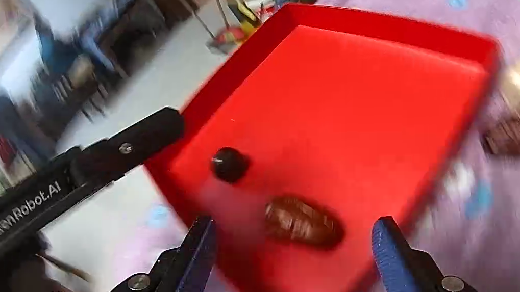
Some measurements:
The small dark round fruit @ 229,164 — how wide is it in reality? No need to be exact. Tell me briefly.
Maybe 30mm.
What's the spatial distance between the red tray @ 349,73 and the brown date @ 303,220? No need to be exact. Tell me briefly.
143mm
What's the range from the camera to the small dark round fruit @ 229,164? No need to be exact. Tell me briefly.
244mm or so.
